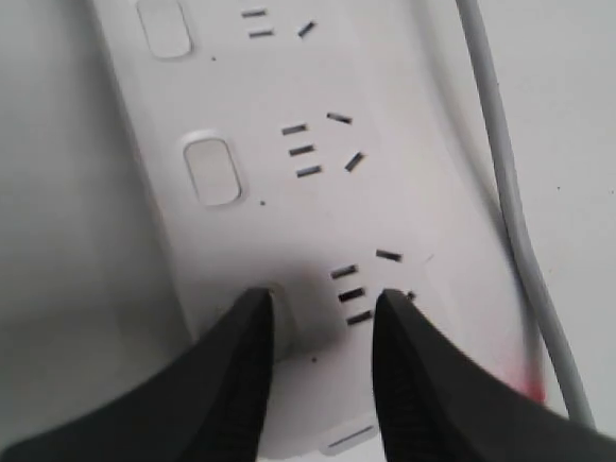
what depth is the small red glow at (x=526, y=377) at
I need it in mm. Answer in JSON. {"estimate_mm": 188}
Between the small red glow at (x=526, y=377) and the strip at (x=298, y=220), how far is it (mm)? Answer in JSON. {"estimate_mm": 107}
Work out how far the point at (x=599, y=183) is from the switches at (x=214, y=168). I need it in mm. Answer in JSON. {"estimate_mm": 161}
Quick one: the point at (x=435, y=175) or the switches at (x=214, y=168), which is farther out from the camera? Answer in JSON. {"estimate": "point at (x=435, y=175)"}
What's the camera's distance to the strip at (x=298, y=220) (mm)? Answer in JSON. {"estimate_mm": 142}
